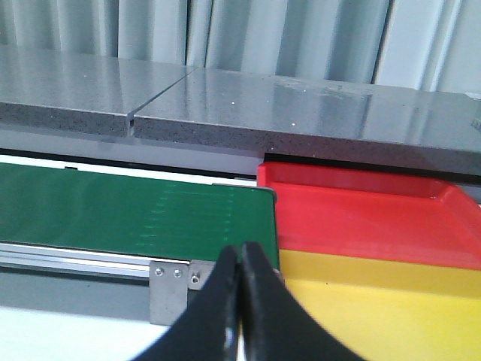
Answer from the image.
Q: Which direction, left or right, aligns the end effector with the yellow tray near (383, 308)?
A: Right!
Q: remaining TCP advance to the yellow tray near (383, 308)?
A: Estimated 8.1 in.
